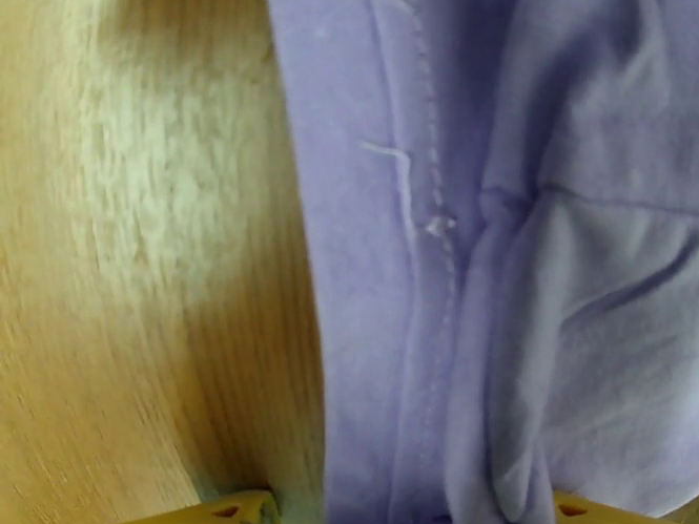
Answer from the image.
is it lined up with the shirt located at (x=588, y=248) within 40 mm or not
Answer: Nope.
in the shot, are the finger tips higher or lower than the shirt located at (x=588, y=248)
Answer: Lower.
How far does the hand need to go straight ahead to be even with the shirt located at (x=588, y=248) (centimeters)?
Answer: 0.6
